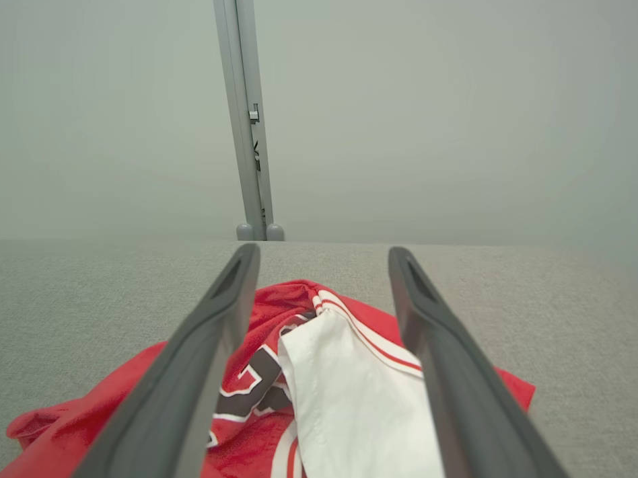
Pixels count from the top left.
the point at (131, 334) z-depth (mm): 290
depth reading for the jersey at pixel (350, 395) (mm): 197
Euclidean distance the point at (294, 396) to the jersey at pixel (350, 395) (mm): 37
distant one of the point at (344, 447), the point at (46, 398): point at (46, 398)
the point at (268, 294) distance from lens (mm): 255
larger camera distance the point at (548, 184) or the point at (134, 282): point at (548, 184)
